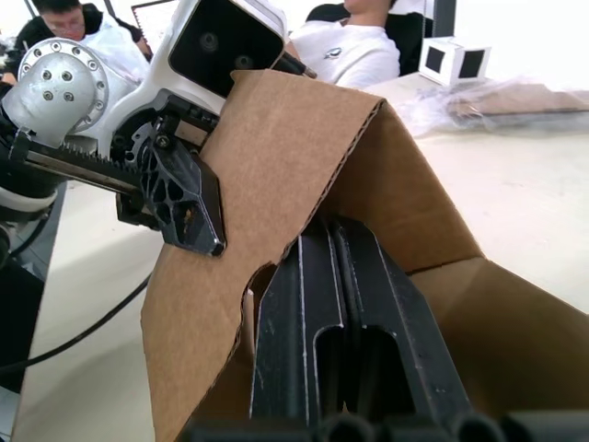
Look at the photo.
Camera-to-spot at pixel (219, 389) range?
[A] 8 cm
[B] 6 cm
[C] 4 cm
A

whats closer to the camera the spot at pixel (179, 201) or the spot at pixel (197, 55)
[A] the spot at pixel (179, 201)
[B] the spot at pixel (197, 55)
A

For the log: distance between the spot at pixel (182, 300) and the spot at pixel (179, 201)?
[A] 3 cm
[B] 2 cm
A

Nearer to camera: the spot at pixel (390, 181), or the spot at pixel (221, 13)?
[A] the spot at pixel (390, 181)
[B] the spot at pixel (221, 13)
A

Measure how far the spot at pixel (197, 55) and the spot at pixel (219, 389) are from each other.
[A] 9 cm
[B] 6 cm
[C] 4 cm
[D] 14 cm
D

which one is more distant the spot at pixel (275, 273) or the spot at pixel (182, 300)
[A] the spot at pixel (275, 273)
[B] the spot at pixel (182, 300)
B

